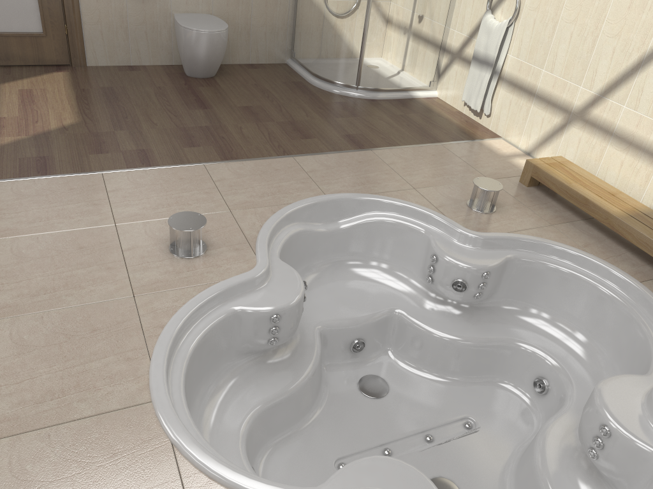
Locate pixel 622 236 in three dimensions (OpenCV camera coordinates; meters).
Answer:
(1.39, -0.04, 2.65)

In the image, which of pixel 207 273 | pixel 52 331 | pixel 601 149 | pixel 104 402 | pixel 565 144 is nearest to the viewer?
pixel 104 402

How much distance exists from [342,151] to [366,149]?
16cm

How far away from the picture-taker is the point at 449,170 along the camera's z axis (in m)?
3.24

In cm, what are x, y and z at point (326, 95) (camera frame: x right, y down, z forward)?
(0, -108, 409)

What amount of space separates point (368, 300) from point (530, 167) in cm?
120

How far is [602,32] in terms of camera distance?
2977 millimetres

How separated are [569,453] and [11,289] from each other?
2122mm

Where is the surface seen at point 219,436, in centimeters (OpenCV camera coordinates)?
(-38, 69, 203)

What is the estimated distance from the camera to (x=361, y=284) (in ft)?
9.47

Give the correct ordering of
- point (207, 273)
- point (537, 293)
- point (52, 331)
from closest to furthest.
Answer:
1. point (52, 331)
2. point (207, 273)
3. point (537, 293)

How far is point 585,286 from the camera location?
2.56m

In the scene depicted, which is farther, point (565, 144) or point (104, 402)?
point (565, 144)

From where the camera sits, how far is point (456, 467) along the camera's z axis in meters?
2.33

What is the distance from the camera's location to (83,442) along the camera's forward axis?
151 cm

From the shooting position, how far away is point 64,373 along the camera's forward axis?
1.70 metres

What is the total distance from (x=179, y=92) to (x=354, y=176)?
1521 millimetres

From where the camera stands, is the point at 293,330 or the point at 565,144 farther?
the point at 565,144

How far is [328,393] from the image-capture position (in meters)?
2.58

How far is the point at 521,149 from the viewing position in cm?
361

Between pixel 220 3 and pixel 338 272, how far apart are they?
2.47 meters

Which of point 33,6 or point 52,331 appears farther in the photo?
point 33,6

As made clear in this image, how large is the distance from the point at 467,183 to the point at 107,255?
191 centimetres
